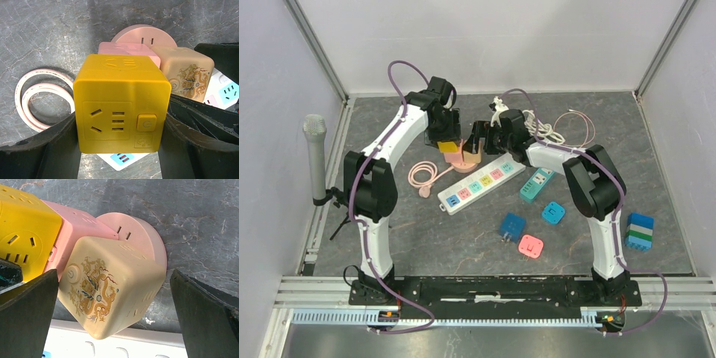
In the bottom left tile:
**Question:** What's the spacing between the jaw tips and the beige cube @ (110, 286)? Give it in inches. Format: JSON
**Answer:** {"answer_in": 1.1}

